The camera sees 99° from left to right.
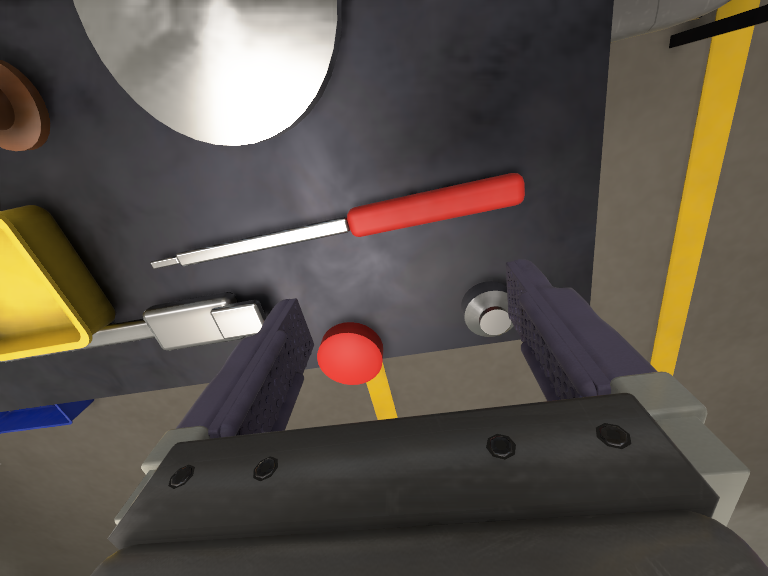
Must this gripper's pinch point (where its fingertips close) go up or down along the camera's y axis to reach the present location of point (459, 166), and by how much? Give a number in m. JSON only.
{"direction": "up", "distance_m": 0.111}

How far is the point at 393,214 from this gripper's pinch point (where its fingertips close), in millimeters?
140

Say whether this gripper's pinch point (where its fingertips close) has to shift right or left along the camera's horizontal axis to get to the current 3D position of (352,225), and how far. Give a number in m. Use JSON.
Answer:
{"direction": "left", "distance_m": 0.036}

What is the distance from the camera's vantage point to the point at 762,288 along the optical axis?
3.972ft

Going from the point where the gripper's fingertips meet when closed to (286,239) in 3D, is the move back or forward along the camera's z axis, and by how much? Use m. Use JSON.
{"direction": "forward", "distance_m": 0.142}

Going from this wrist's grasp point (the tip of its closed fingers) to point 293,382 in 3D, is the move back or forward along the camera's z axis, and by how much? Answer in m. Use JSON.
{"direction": "back", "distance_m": 0.019}

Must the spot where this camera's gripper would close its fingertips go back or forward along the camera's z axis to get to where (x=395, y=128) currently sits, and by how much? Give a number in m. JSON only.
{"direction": "forward", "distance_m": 0.110}

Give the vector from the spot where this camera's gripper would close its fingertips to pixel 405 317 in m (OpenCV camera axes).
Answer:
(0.014, 0.022, 0.190)

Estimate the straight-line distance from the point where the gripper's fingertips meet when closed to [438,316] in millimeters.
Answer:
195

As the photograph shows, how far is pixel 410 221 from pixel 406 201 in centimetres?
1.7

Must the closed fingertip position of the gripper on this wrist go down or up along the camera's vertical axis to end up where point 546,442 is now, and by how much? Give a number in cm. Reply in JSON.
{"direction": "down", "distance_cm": 1.7}

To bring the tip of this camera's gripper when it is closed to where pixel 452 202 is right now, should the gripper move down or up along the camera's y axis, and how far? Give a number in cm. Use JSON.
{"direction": "up", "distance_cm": 7.9}

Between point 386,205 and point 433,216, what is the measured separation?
1.60 inches

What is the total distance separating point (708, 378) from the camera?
1.41 m

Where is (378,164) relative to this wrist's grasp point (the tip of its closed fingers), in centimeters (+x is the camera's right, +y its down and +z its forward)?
(-1.3, -11.3, 12.3)

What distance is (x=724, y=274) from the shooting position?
1193mm

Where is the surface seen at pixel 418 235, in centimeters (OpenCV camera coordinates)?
(3.2, -4.9, 30.2)

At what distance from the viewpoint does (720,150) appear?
1.01 metres

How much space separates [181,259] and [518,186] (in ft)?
1.01

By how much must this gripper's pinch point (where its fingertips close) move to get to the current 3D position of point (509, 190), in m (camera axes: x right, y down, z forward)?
(0.092, -0.087, 0.108)
